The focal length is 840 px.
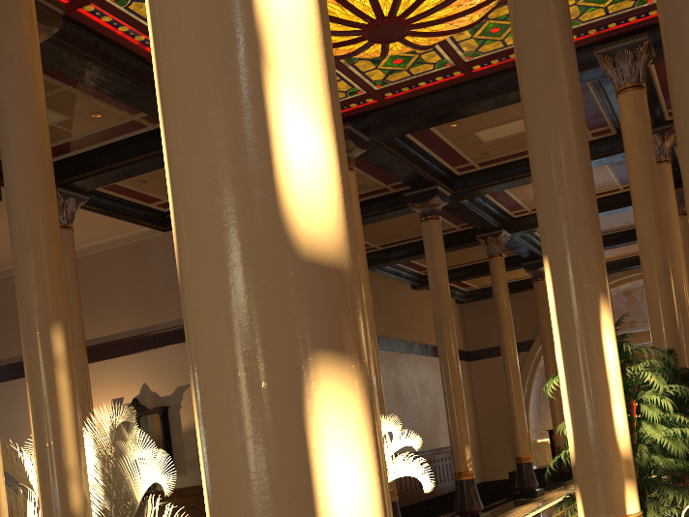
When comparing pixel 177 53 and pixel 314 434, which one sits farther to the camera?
pixel 177 53

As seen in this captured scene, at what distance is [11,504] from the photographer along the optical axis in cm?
685

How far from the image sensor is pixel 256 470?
4.77 ft

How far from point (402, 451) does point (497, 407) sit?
682 centimetres

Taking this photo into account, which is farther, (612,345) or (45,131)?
(45,131)

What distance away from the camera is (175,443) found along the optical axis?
52.1ft

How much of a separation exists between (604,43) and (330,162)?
399 inches

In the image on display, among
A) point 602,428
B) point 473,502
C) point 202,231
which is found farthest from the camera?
point 473,502

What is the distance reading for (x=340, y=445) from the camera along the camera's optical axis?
1.48m

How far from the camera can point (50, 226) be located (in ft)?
21.8

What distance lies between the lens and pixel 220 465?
149 cm

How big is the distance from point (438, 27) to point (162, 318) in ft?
30.2

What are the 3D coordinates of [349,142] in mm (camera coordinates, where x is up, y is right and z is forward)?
(1526, 65, 11879)

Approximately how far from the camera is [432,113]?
39.1 ft

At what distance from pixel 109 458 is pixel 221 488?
227 inches

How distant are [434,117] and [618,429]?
26.4ft

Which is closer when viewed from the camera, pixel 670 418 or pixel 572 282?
pixel 572 282

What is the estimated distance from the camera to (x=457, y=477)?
13981mm

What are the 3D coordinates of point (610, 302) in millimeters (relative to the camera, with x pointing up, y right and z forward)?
(-239, 1506, 4688)

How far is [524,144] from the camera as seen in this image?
14.4m

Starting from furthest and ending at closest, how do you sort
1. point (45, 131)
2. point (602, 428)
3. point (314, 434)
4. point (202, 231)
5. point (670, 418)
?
point (45, 131) > point (670, 418) > point (602, 428) > point (202, 231) > point (314, 434)

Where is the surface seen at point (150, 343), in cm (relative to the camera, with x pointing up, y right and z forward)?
(-164, -366, 1644)

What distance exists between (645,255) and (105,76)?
6.42 metres
